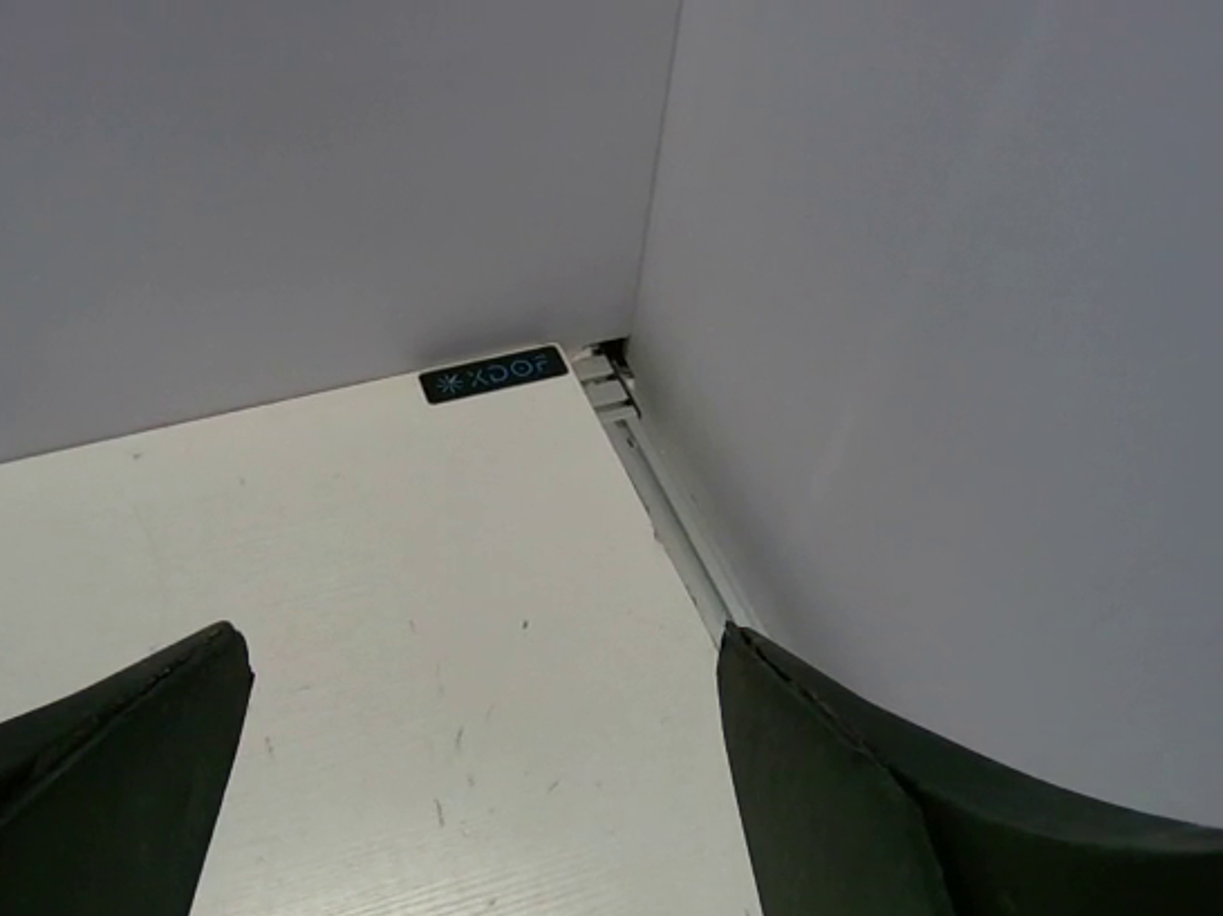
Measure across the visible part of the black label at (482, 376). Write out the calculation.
Physical span ≈ 10.6 cm
Opposite edges: (424, 389), (560, 359)
Span in the image = √((560 − 424)² + (389 − 359)²) = 139 px
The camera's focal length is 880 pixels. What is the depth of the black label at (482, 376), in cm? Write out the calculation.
Depth = focal length × physical span / span in the image = 880 × 10.6 / 139 = 67.1 cm
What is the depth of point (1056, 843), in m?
0.060
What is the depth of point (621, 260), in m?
0.639
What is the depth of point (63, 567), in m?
0.558
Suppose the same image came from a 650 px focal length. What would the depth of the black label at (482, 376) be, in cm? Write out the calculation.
Depth = focal length × physical span / span in the image = 650 × 10.6 / 139 = 49.6 cm
